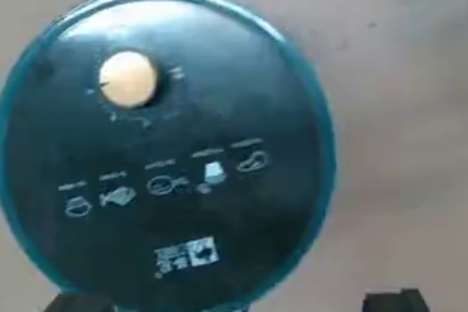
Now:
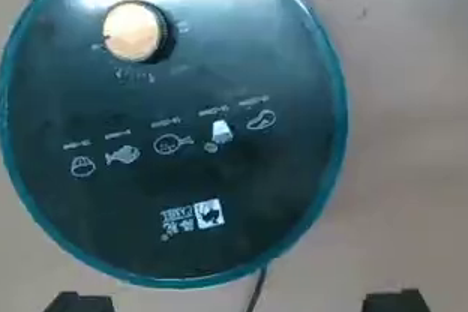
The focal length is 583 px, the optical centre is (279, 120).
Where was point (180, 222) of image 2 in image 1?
[174, 260]
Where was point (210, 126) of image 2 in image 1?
[203, 168]
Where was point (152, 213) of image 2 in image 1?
[146, 252]
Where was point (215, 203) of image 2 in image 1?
[208, 241]
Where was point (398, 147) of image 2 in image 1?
[378, 173]
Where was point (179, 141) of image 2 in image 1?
[172, 182]
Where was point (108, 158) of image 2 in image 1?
[103, 199]
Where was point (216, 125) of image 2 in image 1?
[209, 167]
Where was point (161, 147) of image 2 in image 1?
[155, 188]
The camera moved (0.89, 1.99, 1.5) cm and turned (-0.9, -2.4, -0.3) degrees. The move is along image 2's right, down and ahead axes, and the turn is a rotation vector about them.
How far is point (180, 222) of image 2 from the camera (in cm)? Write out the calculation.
Same point in image 1: (174, 260)
Lens distortion: small
With the camera's turn undone = (174, 260) rotated by (0.9, 2.4, 0.3) degrees = (199, 249)
Parallax in y = 249 - 222 = 27 px
Pixels from centre = 249 - 120 = 129 px
Depth = (focal length · move down - pixels from centre · move ahead) / parallax = (583 · 1.99 - 129 · 1.5) / 27 = (1160.17 - 193.5) / 27 = 966.67 / 27 = 35.8 cm
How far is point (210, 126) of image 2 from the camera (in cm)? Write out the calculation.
Same point in image 1: (203, 168)
Lens distortion: small
With the camera's turn undone = (203, 168) rotated by (0.9, 2.4, 0.3) degrees = (228, 158)
Parallax in y = 158 - 126 = 32 px
Pixels from centre = 158 - 120 = 38 px
Depth = (focal length · move down - pixels from centre · move ahead) / parallax = (583 · 1.99 - 38 · 1.5) / 32 = (1160.17 - 57) / 32 = 1103.17 / 32 = 34.5 cm
